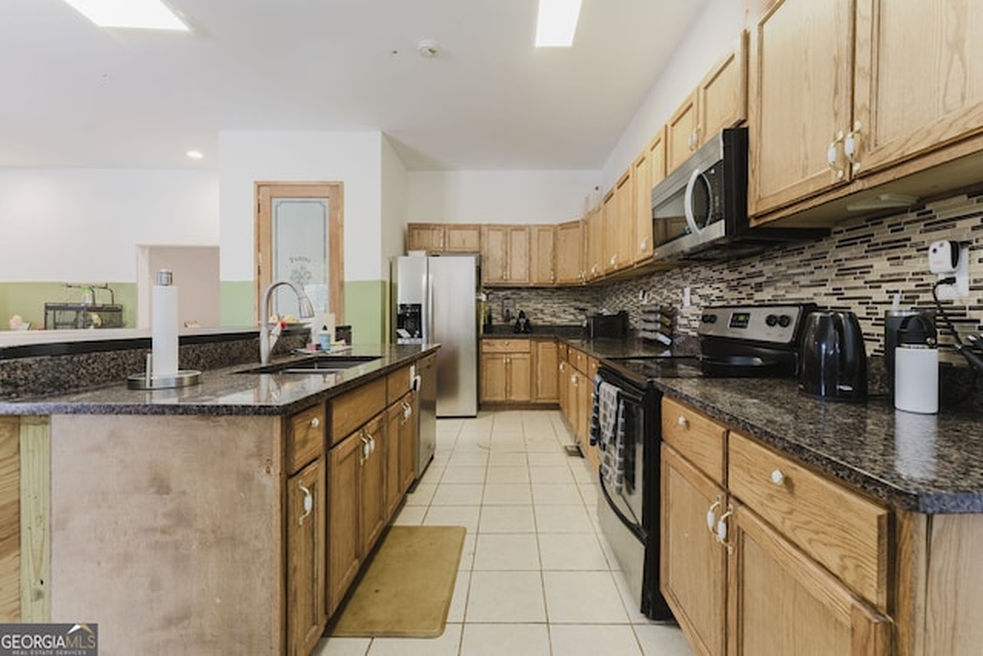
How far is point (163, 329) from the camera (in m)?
1.406
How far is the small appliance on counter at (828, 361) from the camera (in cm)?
117.5
